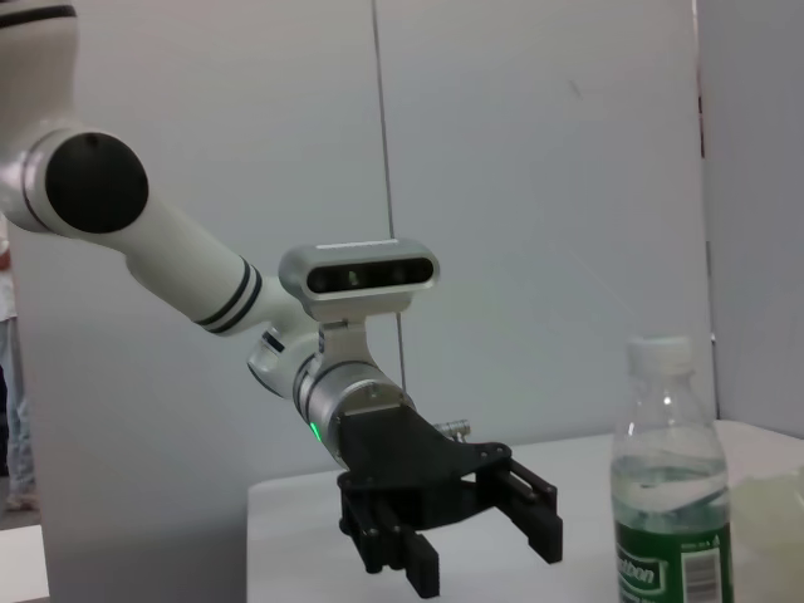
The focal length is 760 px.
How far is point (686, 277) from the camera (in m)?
0.966
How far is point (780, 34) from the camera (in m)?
0.816
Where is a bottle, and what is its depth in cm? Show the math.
Pixel: (666, 503)
Edge pixels: (611, 474), (726, 468)
Size in the image = √((726 - 611)² + (474 - 468)²) = 115 px
Physical size ≈ 5.8 cm
Depth = focal length · physical size / size in the image = 760 · 5.8 / 115 = 38.3 cm
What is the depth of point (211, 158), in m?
0.817
